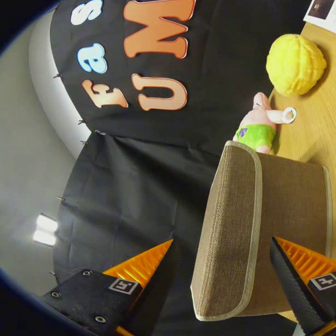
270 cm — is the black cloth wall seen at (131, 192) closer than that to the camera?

yes

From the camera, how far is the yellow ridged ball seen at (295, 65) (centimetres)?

about 20.1 cm

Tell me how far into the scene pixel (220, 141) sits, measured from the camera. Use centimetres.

about 109.5 cm

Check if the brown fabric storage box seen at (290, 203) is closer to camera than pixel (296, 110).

yes

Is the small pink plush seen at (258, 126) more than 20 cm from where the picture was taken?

yes

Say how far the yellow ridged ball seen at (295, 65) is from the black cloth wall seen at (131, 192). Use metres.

about 1.073 m

